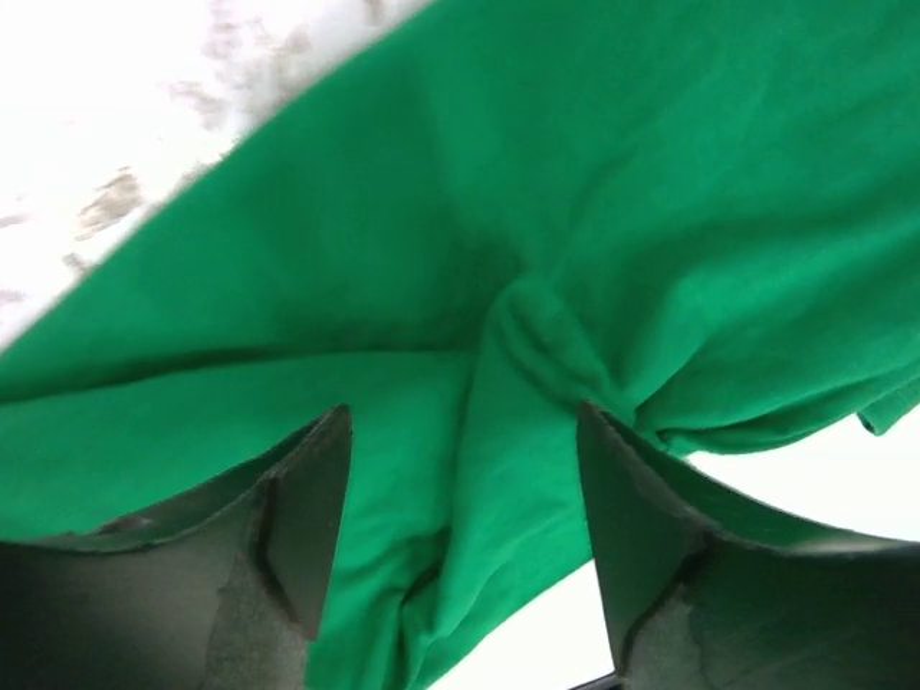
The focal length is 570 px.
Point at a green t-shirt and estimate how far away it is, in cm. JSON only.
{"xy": [643, 209], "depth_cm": 17.0}
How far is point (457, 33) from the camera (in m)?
0.138
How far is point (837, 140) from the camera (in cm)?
17.2
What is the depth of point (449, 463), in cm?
18.6
